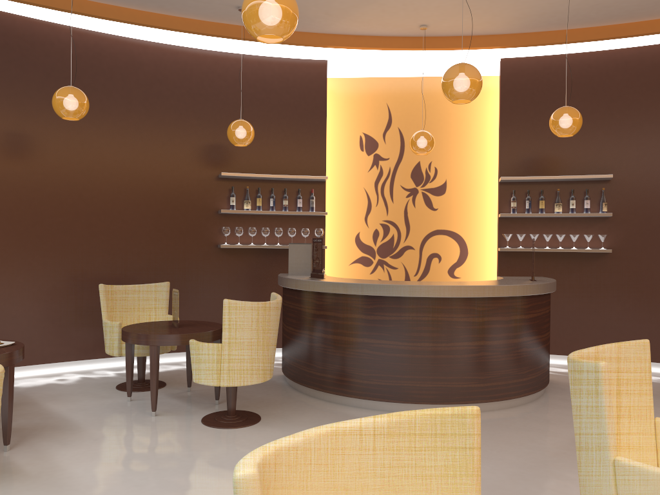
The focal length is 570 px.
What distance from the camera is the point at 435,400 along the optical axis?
4.83 m

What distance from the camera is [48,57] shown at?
616 cm

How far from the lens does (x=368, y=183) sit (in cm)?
809

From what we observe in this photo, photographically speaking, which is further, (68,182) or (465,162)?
(465,162)

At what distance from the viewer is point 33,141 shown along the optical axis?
609 cm

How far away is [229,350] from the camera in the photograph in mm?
4277

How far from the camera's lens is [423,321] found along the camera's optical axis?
4827 mm

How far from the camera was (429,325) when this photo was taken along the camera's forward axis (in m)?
4.82

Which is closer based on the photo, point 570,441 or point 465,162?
point 570,441

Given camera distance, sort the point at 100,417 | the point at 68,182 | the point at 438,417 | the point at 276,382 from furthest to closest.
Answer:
the point at 68,182
the point at 276,382
the point at 100,417
the point at 438,417

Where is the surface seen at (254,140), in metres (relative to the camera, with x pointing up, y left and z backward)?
(1.34, 0.95, -7.20)

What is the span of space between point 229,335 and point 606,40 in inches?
222

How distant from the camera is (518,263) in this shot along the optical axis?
282 inches

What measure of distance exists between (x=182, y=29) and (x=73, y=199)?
227cm

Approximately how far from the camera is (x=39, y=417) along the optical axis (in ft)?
15.2

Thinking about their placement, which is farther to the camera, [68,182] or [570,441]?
[68,182]

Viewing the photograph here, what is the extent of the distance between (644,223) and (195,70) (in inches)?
222

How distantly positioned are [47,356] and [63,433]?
7.31 ft

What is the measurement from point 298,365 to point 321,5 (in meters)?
3.80

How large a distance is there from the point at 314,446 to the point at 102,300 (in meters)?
4.77

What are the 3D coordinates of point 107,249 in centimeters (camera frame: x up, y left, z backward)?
(-3, 254, -653)

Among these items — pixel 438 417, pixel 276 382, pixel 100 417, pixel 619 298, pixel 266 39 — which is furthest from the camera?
pixel 619 298

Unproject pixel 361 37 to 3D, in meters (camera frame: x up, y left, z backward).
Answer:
(2.58, -0.38, -7.02)
